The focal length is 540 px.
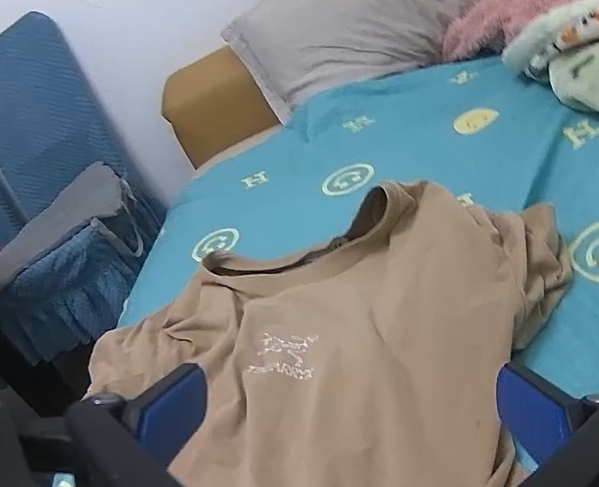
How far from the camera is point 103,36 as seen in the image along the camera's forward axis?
1.235 meters

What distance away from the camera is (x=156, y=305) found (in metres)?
0.692

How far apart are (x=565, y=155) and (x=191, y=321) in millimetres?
447

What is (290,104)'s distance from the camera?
1.027 meters

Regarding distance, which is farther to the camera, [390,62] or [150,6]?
[150,6]

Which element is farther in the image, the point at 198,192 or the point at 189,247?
the point at 198,192

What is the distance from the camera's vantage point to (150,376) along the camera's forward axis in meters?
0.530

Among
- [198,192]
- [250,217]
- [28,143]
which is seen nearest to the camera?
[250,217]

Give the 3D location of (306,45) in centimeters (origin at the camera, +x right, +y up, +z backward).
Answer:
(0.8, 37.9, -100.2)

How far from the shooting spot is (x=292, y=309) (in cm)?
51.2

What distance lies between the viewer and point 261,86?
108.3 centimetres

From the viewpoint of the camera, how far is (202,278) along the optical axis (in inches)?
23.83

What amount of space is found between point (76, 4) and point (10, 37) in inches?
8.01

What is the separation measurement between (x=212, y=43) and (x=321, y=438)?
1.091 meters

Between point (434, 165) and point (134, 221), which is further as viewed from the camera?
point (134, 221)

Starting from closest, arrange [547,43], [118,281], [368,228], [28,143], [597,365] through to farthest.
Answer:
[597,365], [368,228], [547,43], [118,281], [28,143]

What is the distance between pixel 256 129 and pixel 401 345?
0.829 m

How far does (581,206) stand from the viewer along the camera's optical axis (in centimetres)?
47.8

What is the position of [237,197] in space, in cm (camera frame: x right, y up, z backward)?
(-9.9, 7.3, -86.5)

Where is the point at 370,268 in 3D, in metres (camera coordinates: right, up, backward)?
(0.067, -0.023, -0.510)

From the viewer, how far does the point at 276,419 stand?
384mm

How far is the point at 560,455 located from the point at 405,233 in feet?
1.478

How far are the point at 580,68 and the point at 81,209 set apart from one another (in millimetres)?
1017
